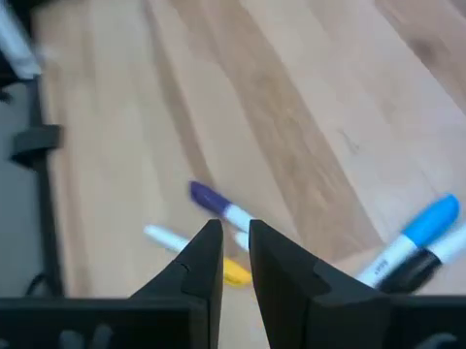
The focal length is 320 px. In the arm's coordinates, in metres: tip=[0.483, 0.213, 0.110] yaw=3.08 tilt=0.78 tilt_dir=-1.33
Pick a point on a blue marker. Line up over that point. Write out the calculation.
Blue marker: pixel (431, 223)
Going straight down, the gripper lands at: (270, 264)
Gap right in the picture: about 0.098 m
Gap up in the picture: about 0.019 m
Picture right, in the arm's axes = (cos(yaw), sin(yaw)) = (cos(3.08), sin(3.08)) = (-0.998, 0.062)
Picture up, in the arm's axes = (-sin(yaw), cos(yaw)) = (-0.062, -0.998)
Move = gap right * picture right + gap up * picture up = 0.098 * (-0.998, 0.062) + 0.019 * (-0.062, -0.998) = (-0.099, -0.013) m
Goal = tip + move = (0.483, 0.213) + (-0.099, -0.013) = (0.384, 0.200) m
Length of the move = sqrt((-0.099)^2 + (-0.013)^2) = 0.100 m
Lined up already (within 0.02 m)? 0.100 >= 0.02, so no
